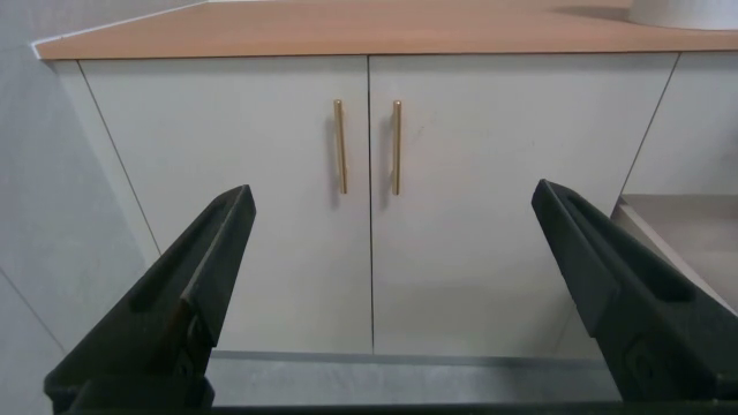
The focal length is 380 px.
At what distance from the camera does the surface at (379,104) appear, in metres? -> 0.508 m
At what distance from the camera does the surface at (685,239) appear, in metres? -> 0.628 m
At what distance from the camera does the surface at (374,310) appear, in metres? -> 0.755 m
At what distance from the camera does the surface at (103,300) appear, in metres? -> 0.604 m
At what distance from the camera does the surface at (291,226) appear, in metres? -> 0.636 m
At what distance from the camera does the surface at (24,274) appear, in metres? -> 0.484 m
